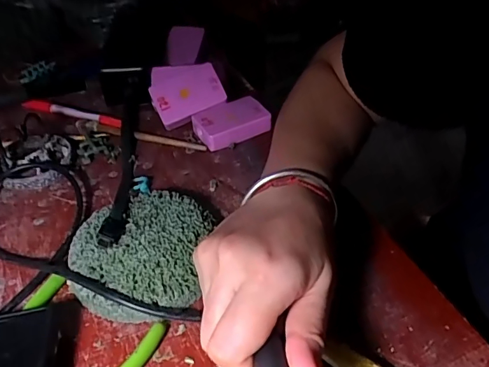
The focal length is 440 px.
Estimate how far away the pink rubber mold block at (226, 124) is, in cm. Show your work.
Edge pixels: (196, 135), (266, 109)
Actual span ~ 7.4 cm
Apparent span = sqrt((266 - 196)**2 + (135 - 109)**2) = 75 px
Depth = focal length * actual span / apparent span = 440 * 7.4 / 75 = 43.4 cm
